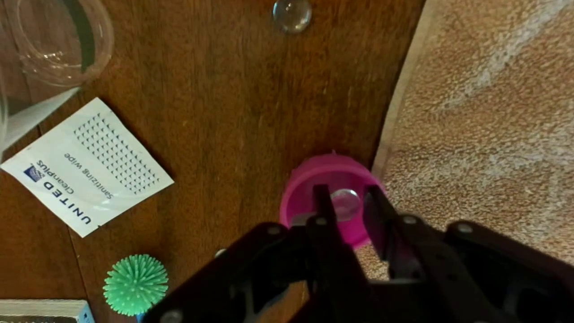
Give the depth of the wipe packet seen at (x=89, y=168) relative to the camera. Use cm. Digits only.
20.1
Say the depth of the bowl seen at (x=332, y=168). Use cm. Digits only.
17.1
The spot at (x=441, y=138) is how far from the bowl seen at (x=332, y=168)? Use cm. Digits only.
7.2
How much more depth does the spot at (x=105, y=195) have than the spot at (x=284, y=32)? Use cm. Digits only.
4.0
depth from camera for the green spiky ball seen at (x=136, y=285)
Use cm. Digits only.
21.3
